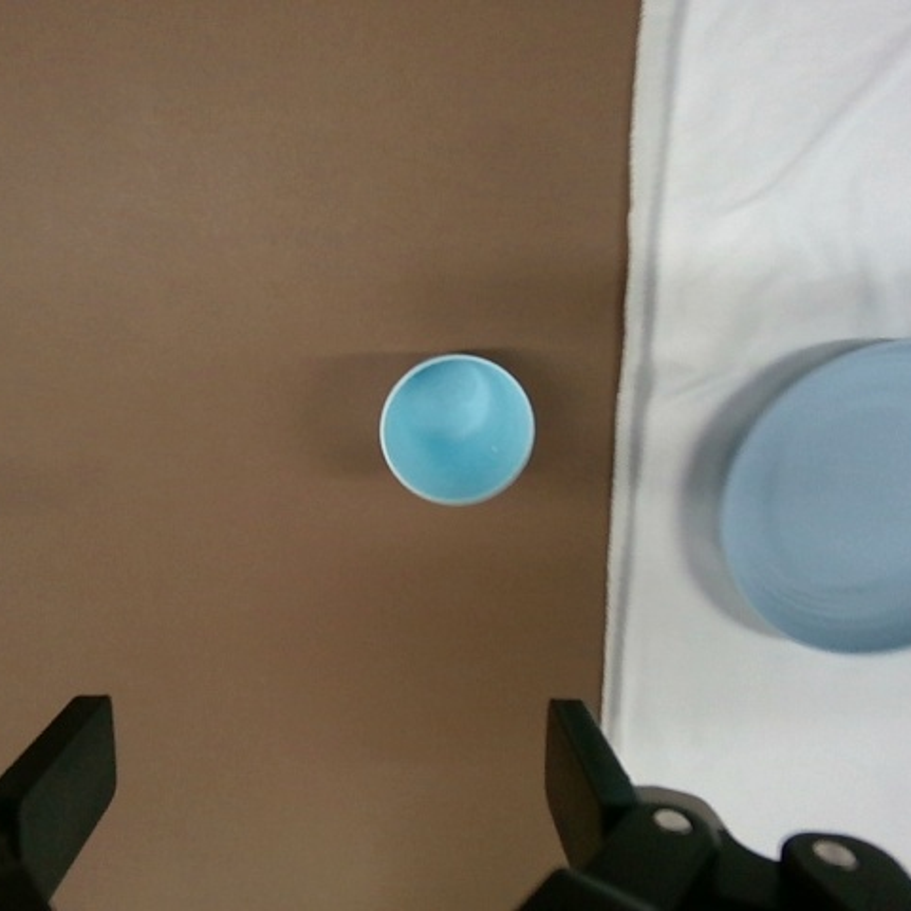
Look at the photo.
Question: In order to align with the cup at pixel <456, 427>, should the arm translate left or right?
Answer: Easy: right.

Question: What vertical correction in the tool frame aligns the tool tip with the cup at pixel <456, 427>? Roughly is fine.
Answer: Move the gripper 6 centimetres up.

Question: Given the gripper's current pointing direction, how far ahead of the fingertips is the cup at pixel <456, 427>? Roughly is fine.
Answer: Close to 28 centimetres.

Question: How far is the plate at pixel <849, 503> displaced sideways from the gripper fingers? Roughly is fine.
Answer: 30 centimetres right, roughly.

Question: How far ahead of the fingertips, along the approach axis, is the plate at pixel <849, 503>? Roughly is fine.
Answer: The plate at pixel <849, 503> is 29 centimetres ahead.

